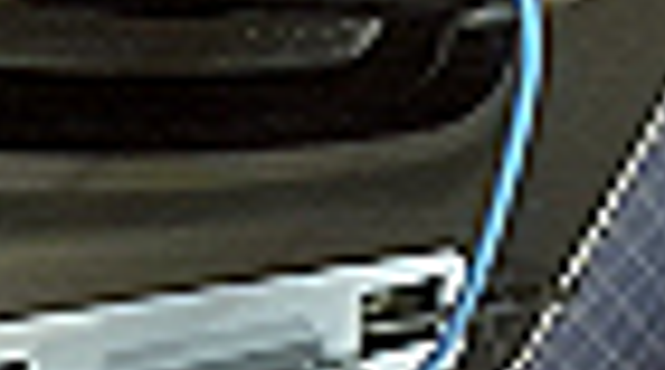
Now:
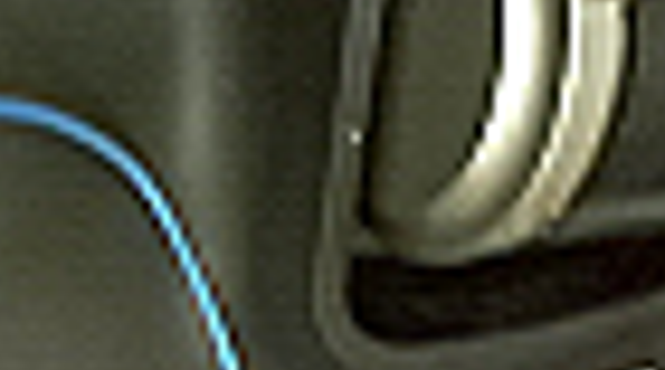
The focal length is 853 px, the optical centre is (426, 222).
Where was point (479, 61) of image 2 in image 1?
out of view
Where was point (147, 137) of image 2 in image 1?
out of view
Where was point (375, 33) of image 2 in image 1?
out of view
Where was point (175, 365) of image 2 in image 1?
out of view
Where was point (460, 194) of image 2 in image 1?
out of view
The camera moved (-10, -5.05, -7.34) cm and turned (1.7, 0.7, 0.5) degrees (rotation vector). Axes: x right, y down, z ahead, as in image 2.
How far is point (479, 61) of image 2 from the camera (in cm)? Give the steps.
In image 1: out of view, so can't triangulate
Estimated depth: about 20.3 cm
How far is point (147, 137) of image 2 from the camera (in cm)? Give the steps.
In image 1: out of view, so can't triangulate
Estimated depth: about 23.3 cm
